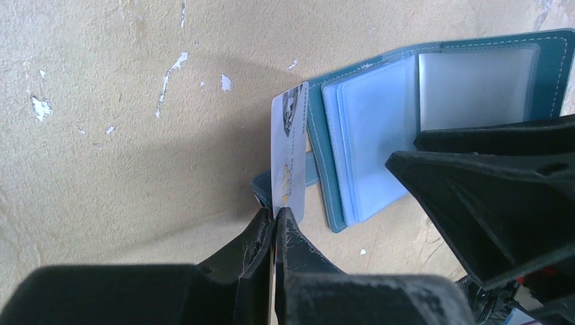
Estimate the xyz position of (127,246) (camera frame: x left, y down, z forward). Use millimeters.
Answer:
(79, 39, 138)

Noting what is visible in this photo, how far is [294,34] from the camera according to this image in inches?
5.73

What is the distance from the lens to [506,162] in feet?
0.40

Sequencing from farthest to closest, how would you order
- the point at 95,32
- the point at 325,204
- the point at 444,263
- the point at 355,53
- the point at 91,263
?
1. the point at 444,263
2. the point at 325,204
3. the point at 355,53
4. the point at 91,263
5. the point at 95,32

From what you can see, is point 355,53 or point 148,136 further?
point 355,53

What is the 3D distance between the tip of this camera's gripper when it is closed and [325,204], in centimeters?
5.0

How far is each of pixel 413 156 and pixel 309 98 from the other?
0.06 meters

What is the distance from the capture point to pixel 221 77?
5.31 inches

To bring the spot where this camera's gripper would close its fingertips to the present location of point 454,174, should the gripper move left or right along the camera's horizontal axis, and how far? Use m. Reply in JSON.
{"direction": "right", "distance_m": 0.087}

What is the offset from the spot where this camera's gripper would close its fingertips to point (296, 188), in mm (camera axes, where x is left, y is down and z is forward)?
(-10, -12, 11)

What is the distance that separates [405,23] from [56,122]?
0.19 metres

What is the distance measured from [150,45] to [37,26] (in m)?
0.04

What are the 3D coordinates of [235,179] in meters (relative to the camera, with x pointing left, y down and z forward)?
(0.030, 0.007, 0.155)

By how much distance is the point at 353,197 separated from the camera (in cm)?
19.0

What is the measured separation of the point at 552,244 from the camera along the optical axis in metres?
0.11

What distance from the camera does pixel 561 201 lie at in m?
0.11

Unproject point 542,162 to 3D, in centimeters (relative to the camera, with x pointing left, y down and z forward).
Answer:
(-9.6, -0.1, 11.0)

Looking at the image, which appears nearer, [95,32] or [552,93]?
[95,32]

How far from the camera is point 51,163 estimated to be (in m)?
0.11

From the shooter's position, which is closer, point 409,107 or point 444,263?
point 409,107

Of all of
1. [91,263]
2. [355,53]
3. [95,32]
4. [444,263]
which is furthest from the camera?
[444,263]

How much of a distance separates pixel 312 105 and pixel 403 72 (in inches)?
2.59

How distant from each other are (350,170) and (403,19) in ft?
0.32

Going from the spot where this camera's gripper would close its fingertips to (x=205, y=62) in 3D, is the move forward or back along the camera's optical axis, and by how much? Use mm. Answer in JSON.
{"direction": "back", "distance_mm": 19}

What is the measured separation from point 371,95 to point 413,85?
0.118ft

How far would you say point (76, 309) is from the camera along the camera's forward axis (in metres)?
0.03

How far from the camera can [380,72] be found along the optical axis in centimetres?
17.1
